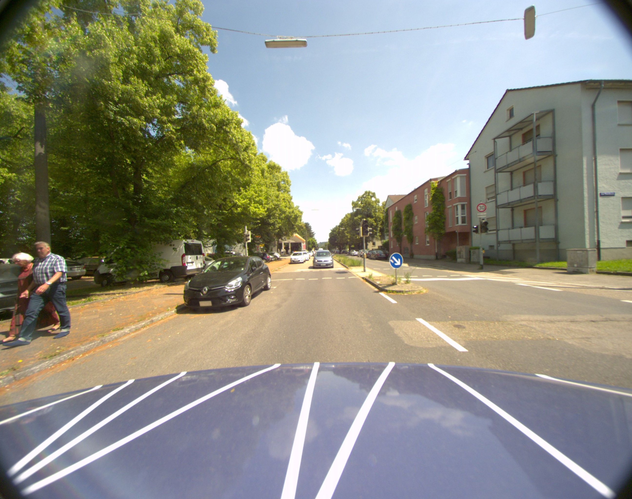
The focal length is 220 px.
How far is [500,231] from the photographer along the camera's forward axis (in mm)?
18292

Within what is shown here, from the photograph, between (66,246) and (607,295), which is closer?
(607,295)

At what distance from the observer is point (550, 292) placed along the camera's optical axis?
26.3 feet

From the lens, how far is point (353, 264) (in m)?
18.4

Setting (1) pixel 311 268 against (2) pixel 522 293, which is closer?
(2) pixel 522 293

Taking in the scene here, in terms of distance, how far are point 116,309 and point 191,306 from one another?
2.83 meters

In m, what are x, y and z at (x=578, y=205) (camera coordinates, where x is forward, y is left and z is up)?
(12.80, -15.06, 2.71)

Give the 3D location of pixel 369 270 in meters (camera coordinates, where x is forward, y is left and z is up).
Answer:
(17.13, -4.02, -1.45)

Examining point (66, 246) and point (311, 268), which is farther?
point (66, 246)

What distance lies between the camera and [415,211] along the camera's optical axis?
29.8 metres

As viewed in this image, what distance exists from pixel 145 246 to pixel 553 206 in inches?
911

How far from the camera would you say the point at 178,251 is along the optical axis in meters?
10.9

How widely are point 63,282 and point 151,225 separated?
212 inches

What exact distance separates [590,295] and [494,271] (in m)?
7.24

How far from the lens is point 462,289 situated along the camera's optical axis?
891 centimetres

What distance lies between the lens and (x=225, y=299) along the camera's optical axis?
227 inches

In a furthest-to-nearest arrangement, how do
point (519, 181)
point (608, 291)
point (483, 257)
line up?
point (483, 257)
point (519, 181)
point (608, 291)

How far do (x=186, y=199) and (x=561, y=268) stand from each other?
20590mm

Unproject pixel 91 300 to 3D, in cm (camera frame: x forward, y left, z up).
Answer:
(767, 780, -169)

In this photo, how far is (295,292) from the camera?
29.4ft

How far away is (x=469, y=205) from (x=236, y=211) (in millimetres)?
21777

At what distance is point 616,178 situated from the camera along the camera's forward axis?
12.5 m

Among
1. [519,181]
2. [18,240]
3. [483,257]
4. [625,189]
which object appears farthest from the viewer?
[18,240]
